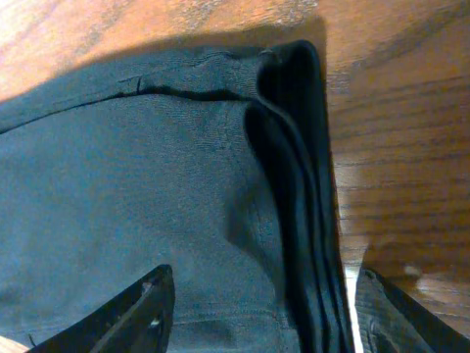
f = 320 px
the black fabric at pixel <149, 165> vertical alignment error from the gripper axis, hand camera (cm):
up 2.3
the black fabric at pixel <149, 165> depth along approach from the gripper tips (cm):
4.2
the black fabric at pixel <149, 165> horizontal offset from tool tip (cm):
left 4.7
